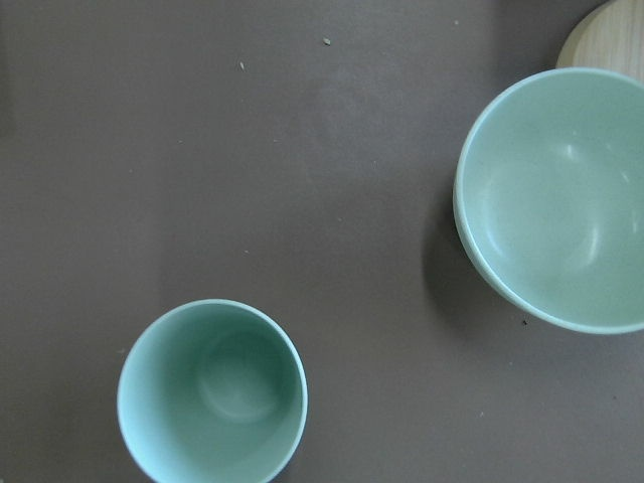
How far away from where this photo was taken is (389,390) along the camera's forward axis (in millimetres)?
269

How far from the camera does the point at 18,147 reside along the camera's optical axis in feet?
0.946

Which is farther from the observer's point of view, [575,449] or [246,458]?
[575,449]

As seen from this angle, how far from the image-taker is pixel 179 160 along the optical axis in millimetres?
288

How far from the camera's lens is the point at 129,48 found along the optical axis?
0.982ft

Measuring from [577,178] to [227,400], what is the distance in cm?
24.4

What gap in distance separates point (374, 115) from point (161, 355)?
0.616 feet

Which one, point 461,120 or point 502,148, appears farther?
point 461,120

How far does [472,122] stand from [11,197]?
0.948ft

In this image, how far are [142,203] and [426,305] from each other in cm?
18.2

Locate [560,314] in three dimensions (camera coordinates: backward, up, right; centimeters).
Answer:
(-23.3, -3.7, 11.9)

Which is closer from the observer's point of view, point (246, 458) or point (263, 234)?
point (246, 458)

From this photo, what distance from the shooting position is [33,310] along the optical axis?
0.896ft

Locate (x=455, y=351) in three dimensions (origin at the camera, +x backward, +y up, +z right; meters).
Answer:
(-0.272, -0.065, 0.077)

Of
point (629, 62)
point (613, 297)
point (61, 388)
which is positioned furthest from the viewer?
point (629, 62)

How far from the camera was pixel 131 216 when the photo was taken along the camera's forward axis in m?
0.282

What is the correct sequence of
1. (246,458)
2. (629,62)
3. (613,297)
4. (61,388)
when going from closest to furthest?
1. (246,458)
2. (613,297)
3. (61,388)
4. (629,62)

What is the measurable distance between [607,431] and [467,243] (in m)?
0.148

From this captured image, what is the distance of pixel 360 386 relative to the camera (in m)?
0.269

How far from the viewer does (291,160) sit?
0.948ft

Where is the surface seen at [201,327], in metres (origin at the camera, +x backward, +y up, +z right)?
(-0.237, -0.045, -0.062)

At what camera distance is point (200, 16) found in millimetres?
303

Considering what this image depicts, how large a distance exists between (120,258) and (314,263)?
0.381 feet
